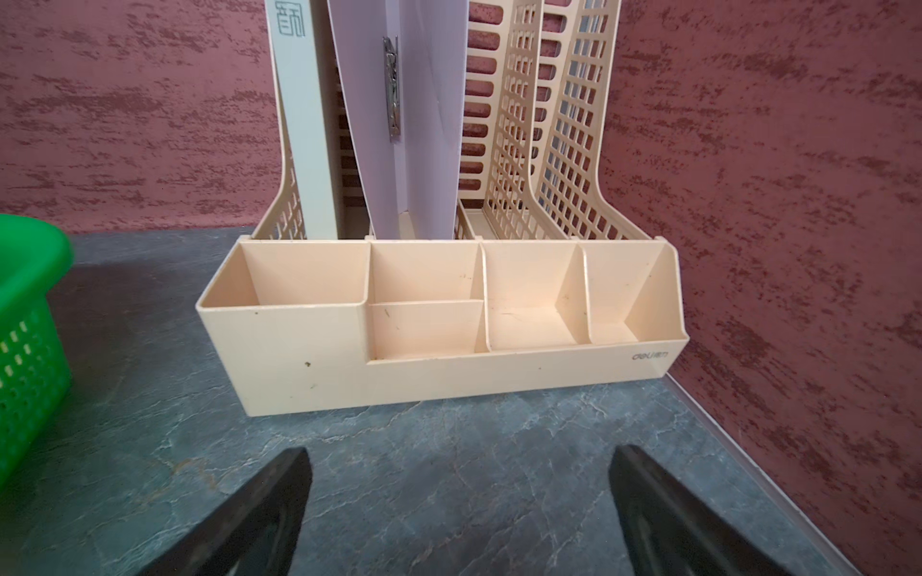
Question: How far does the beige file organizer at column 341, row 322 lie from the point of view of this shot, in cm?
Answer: 18.1 cm

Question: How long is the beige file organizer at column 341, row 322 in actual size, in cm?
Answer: 32.2 cm

